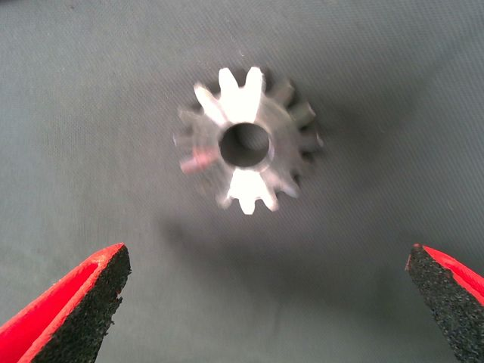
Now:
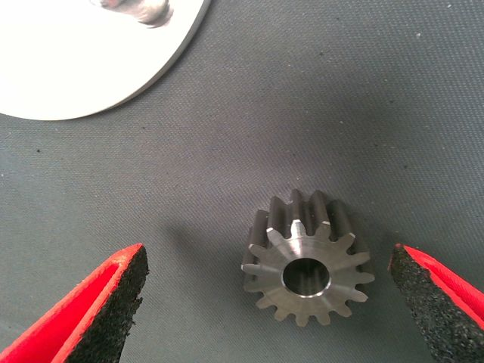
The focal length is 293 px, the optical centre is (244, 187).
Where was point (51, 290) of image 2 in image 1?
[8, 213]
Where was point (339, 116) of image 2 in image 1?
out of view
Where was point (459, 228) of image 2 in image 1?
[427, 103]
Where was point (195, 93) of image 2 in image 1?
out of view
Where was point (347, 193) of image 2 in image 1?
[298, 67]
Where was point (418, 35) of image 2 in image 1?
out of view
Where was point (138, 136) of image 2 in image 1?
[68, 17]
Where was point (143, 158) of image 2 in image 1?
[77, 45]
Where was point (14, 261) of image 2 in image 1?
out of view
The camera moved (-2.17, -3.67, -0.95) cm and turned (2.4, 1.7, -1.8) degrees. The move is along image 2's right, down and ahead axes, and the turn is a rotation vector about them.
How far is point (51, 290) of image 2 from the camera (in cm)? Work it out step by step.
Match in image 1: (8, 213)
Lens distortion: small
Without the rotation = (8, 213) rotated by (-2.4, -1.7, 1.8) degrees = (-9, 218)
Disparity in y = 218 - 290 = -72 px
Pixels from centre = 218 - 187 = 31 px
Depth = (focal length * move down - pixels from centre * move ahead) / disparity = (293 * (-3.67) - 31 * (-0.95)) / (-72) = (-1075.31 - (-29.45)) / (-72) = -1045.86 / (-72) = 14.5 cm
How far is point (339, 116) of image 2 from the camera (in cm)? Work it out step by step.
Match in image 1: out of view, so can't triangulate
Depth by eye ≈ 9.7 cm
